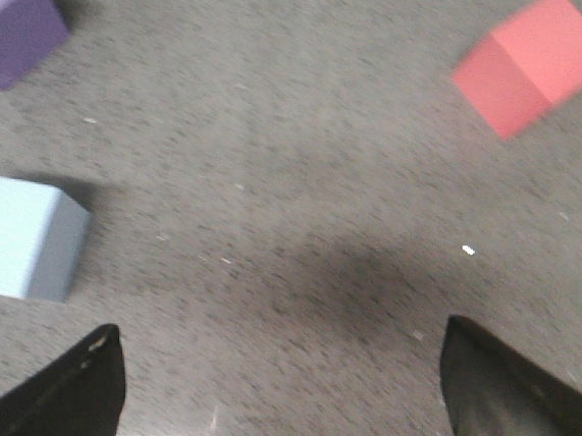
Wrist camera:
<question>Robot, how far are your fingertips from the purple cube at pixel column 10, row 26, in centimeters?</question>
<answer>approximately 29cm</answer>
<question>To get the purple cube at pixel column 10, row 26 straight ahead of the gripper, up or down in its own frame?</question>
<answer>up</answer>
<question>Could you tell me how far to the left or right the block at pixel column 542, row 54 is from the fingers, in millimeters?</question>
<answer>right: 156mm</answer>
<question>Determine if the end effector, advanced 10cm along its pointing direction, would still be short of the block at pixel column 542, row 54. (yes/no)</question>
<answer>yes</answer>
